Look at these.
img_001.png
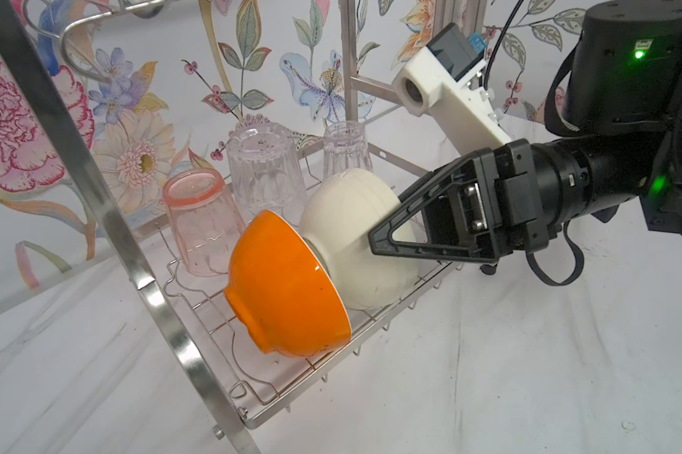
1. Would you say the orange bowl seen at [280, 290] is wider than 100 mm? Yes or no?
No
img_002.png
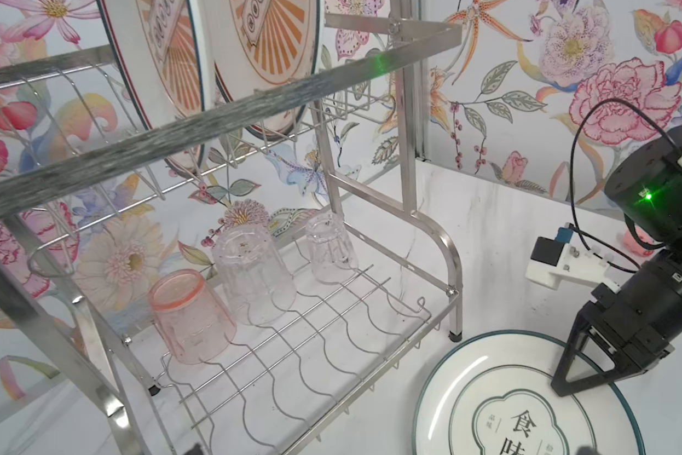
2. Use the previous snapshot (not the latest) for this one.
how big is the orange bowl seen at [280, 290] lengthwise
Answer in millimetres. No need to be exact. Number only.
97
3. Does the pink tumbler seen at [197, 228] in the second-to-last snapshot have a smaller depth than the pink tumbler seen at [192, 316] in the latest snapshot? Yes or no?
Yes
